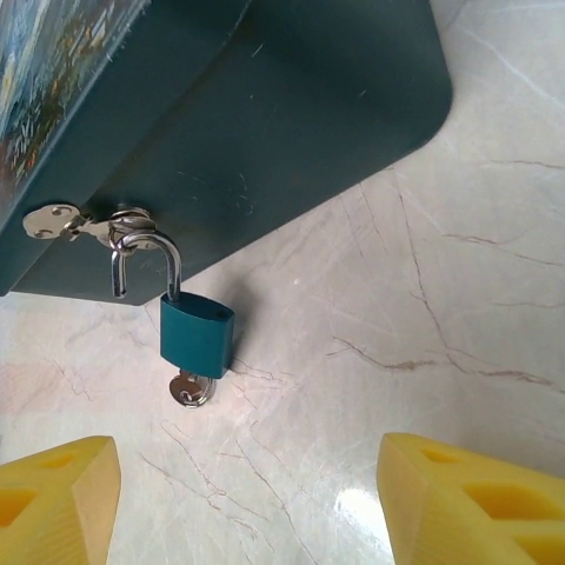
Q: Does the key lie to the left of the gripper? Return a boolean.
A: True
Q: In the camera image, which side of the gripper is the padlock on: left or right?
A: Left.
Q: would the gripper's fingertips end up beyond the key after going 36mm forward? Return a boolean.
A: False
